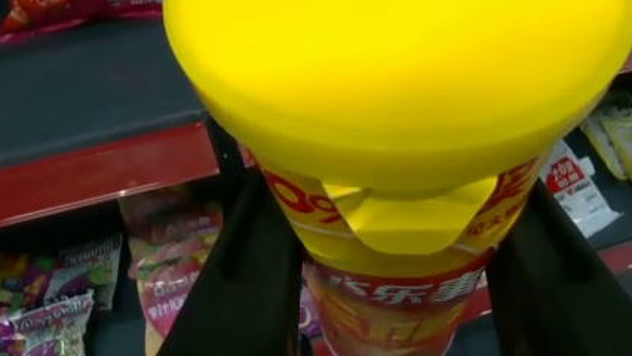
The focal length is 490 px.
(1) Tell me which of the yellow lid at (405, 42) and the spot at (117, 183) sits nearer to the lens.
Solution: The yellow lid at (405, 42).
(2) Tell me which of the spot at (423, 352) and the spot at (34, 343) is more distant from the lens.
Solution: The spot at (34, 343).
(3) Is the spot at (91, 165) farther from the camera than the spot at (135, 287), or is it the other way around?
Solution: The spot at (135, 287).
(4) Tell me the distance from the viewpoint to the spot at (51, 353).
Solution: 67 cm.
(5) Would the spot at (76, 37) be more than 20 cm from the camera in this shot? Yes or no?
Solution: Yes.
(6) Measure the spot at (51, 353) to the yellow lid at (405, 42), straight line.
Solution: 75 cm.
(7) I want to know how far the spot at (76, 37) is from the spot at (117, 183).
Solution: 18 cm.
